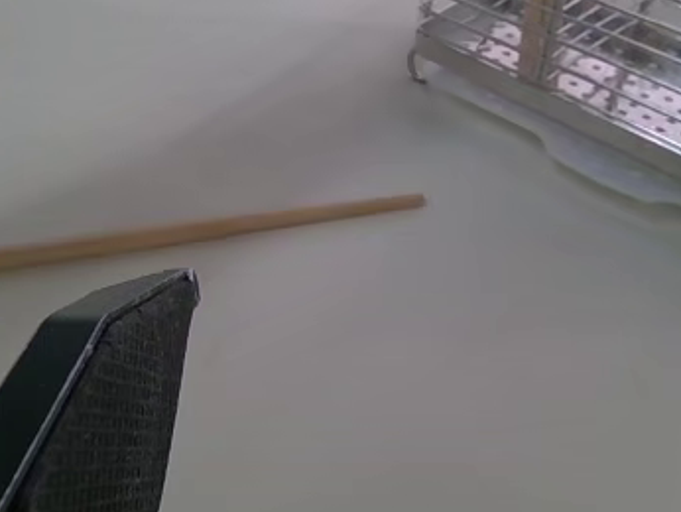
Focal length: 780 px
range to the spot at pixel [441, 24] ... 0.363 metres.
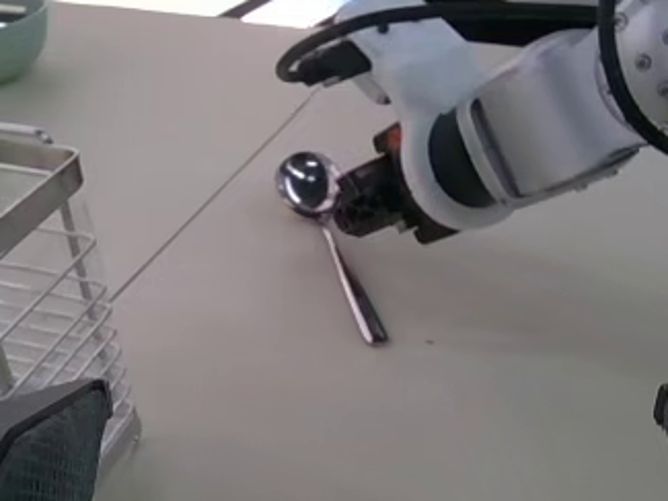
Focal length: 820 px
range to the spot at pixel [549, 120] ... 0.315 metres.
